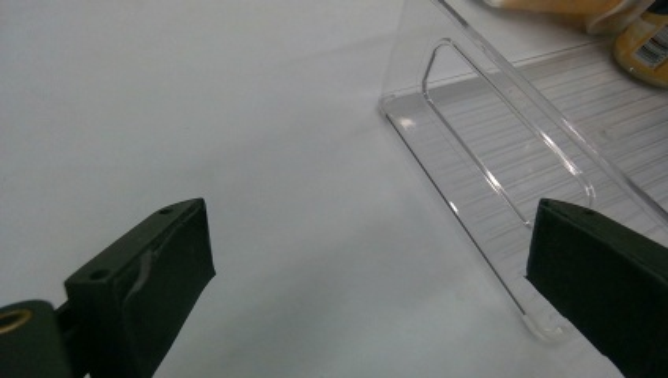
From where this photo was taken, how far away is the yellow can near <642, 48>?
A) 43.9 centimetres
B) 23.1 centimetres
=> B
